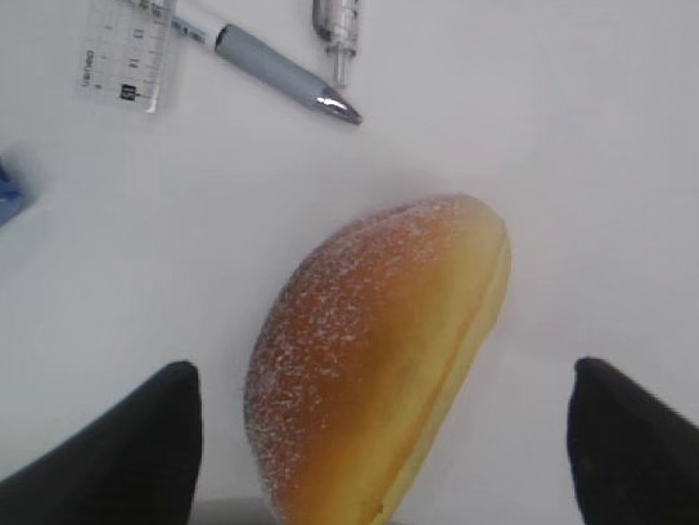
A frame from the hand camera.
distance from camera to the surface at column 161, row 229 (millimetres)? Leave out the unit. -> 229
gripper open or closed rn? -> It's open, with its two fingers spread wide apart.
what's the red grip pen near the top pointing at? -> The pen's grip is grey, not red, and its tip points down and to the right at bare table.
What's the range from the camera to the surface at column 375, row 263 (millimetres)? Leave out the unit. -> 173
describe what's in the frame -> A browned bread roll dusted with white powder sits on a white surface between two dark gripper fingers, with pens and a clear ruler at the top and part of a blue object at the left edge.
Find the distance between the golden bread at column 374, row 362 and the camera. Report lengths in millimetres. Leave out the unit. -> 169
